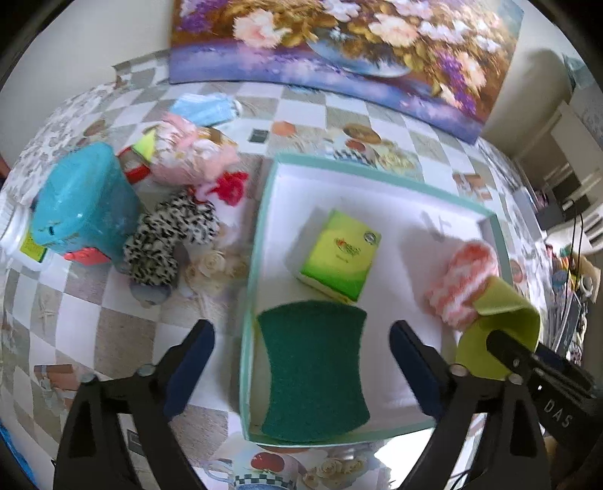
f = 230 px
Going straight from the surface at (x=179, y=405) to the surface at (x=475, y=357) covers 0.220 m.
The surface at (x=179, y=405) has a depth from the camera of 0.064 m.
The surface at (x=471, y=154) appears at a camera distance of 0.316 m.
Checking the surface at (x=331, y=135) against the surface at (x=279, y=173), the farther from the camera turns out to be the surface at (x=331, y=135).
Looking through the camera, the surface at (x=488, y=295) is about 0.145 m away.
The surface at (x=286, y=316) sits 0.144 m from the camera.
